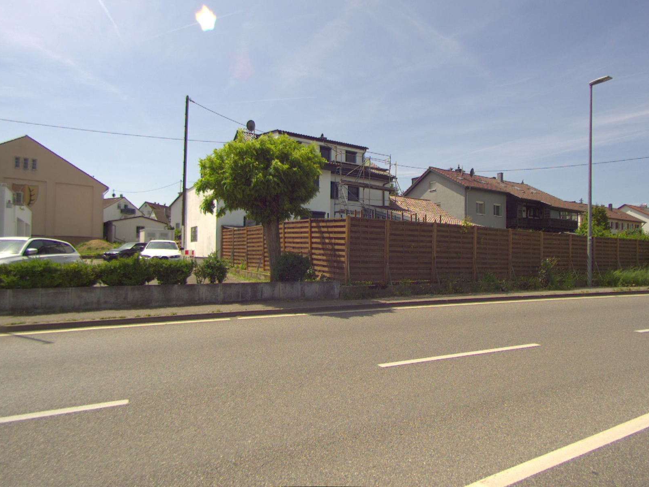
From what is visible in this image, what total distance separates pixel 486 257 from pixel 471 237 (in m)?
1.06

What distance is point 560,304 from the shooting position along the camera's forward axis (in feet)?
34.7

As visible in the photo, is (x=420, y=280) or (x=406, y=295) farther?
(x=420, y=280)

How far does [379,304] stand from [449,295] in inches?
95.4

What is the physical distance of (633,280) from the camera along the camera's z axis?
1734cm

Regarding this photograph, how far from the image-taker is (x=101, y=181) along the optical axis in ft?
160

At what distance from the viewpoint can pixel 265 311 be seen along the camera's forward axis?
28.1 ft

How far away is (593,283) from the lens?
16037mm

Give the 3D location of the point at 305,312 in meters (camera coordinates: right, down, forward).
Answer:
(-0.41, 1.42, 8.55)

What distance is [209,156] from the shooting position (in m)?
10.2

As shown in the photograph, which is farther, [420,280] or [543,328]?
[420,280]

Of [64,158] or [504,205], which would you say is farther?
[64,158]

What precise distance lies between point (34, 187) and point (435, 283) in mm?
49309

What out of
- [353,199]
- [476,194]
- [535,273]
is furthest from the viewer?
[476,194]

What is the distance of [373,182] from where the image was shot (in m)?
29.9

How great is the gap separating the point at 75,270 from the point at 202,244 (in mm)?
14359

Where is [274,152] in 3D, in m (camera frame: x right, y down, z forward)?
(-1.23, -2.17, 9.92)

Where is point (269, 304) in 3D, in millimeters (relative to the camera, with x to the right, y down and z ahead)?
(-1215, 1302, 8832)

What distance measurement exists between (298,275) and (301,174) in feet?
8.40

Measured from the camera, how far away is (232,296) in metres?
9.67

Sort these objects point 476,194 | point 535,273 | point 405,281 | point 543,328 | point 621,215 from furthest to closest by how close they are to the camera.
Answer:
1. point 621,215
2. point 476,194
3. point 535,273
4. point 405,281
5. point 543,328

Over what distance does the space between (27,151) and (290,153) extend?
48.2 meters

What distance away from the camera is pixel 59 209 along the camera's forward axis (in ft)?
152
